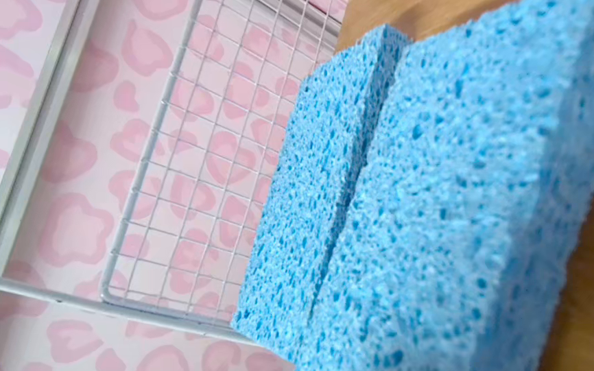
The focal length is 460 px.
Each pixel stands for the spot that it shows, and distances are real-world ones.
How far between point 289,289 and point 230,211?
0.54 m

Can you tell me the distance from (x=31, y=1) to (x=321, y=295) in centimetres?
61.3

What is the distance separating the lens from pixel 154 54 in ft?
2.20

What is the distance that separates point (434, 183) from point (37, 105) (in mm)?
590

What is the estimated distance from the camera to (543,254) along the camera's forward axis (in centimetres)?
7.8

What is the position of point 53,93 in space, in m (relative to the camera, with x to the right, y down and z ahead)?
(-0.273, -0.096, 0.600)

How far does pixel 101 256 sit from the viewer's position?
65.0 cm

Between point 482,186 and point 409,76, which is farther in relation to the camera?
point 409,76

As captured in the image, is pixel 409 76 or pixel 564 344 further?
pixel 409 76

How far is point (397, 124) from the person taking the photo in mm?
131

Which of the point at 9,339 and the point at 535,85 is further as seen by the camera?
the point at 9,339

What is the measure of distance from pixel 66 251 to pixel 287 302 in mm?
537

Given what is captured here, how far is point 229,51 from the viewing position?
703 mm

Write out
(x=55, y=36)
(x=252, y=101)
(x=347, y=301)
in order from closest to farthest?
1. (x=347, y=301)
2. (x=55, y=36)
3. (x=252, y=101)

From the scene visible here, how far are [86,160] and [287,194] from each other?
505 mm

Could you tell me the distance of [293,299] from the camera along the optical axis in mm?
175

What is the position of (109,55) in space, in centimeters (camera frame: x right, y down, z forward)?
(-22.9, -15.1, 65.0)

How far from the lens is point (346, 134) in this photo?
169 millimetres

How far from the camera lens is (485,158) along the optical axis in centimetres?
9.0

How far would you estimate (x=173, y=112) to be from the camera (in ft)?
2.24

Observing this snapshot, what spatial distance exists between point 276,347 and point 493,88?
12.6 centimetres

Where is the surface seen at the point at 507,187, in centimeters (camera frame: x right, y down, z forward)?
(4.0, 0.0, 8.2)

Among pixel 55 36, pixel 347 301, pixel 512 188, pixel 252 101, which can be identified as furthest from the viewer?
pixel 252 101
